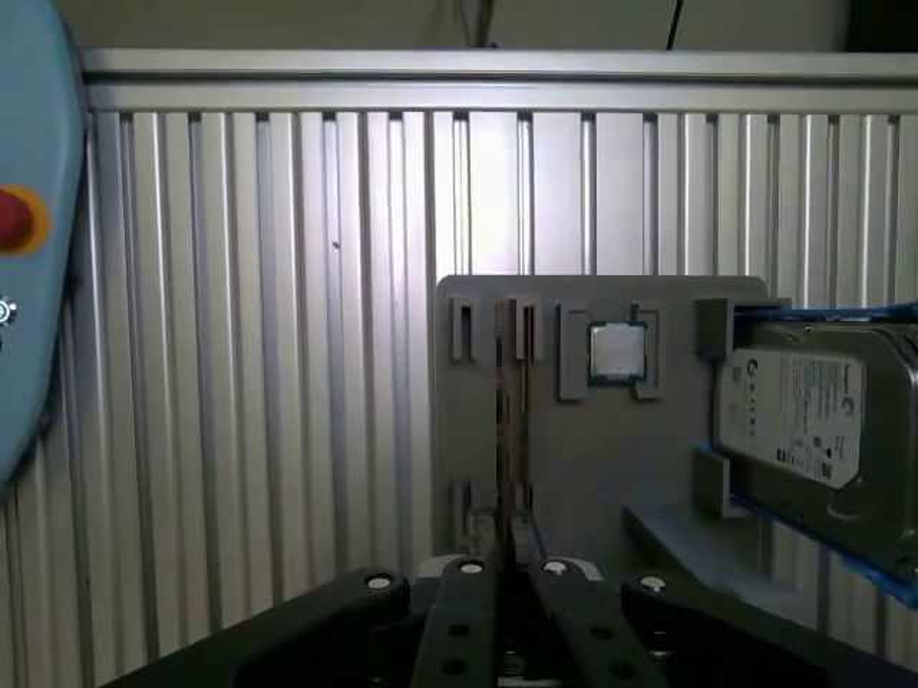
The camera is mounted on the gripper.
How far should the jaws open to grab the square silver processor chip at pixel 617,349? Measure in cm. Number only. -> 3.3
Need depth of the red button at pixel 22,231 from the camera. Measure in cm. Number only. -> 29.3
